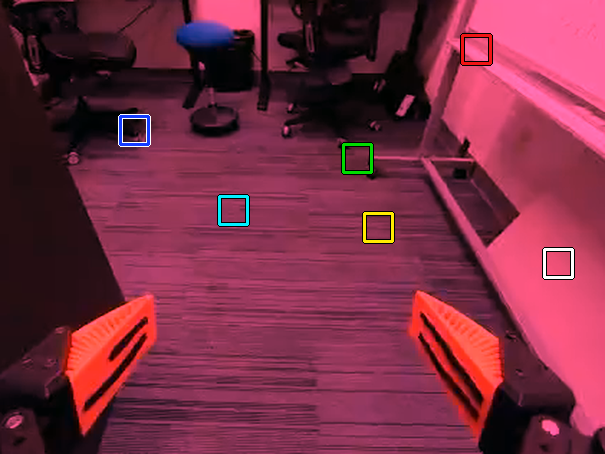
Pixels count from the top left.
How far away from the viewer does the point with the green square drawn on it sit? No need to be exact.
I'd estimate 2.1 m.

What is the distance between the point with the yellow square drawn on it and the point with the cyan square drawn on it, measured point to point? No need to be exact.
I get 0.7 m.

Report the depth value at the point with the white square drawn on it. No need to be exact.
Approximately 1.1 m.

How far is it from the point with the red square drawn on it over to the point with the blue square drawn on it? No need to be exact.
Approximately 1.9 m.

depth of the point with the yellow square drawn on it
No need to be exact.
It's 1.6 m away.

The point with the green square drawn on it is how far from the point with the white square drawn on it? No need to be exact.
Around 1.2 m, point to point.

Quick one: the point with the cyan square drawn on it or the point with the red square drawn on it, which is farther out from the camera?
I'd go with the point with the cyan square drawn on it.

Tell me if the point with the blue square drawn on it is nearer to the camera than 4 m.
Yes.

